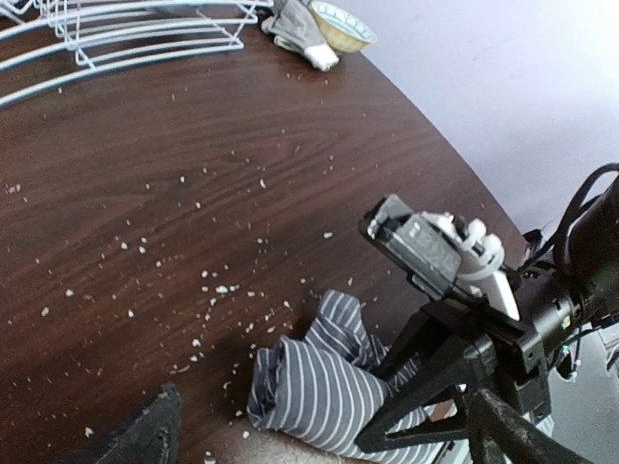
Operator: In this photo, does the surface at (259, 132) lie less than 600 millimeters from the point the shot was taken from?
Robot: yes
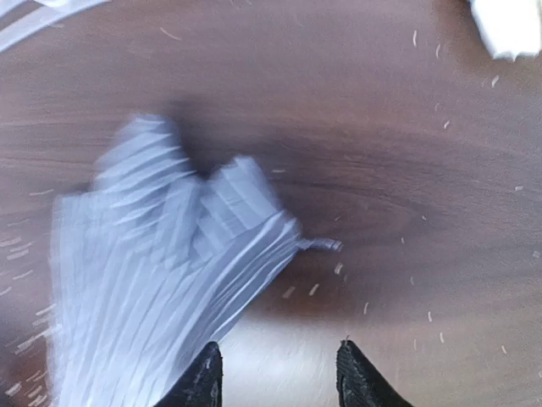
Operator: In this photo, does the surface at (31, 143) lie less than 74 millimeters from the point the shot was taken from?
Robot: no
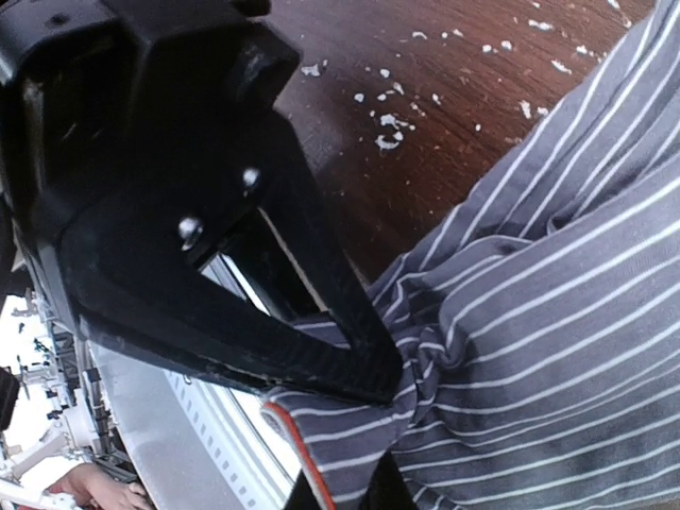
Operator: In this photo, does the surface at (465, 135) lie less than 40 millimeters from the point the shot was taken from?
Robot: no
